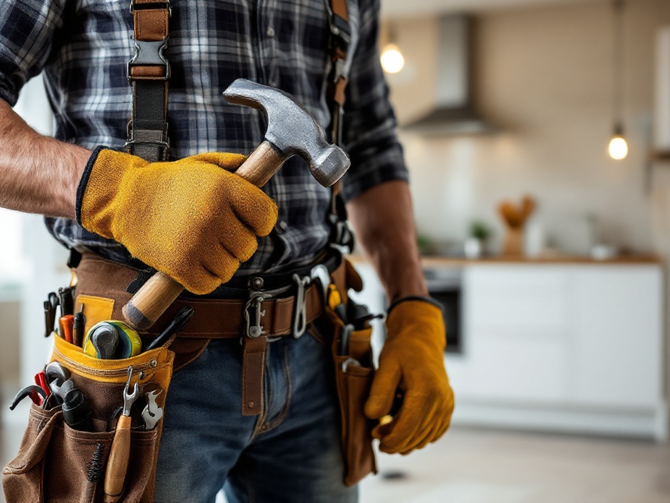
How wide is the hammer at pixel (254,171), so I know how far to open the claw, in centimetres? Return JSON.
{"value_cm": 14.5}
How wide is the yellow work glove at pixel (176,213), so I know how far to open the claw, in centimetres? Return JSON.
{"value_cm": 11.9}
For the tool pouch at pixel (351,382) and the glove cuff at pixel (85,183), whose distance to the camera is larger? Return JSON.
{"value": "tool pouch"}
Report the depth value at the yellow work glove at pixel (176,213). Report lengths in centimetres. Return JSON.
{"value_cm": 101.0}
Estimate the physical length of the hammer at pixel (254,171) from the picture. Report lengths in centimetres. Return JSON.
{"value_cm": 29.0}
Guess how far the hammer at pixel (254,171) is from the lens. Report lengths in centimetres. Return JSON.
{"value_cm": 105.5}
